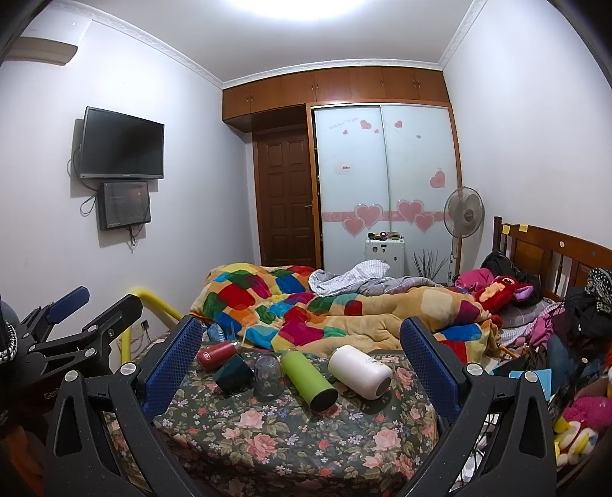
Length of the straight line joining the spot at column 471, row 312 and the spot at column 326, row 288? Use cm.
Around 74.3 centimeters
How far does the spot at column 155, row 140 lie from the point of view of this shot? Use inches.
Around 52.9 inches
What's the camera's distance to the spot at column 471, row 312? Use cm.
Around 70.2 centimeters
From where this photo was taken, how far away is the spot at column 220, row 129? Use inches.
Around 92.3 inches
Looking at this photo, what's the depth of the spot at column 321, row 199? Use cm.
Around 234.9 centimeters
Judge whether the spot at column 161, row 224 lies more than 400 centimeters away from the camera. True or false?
False
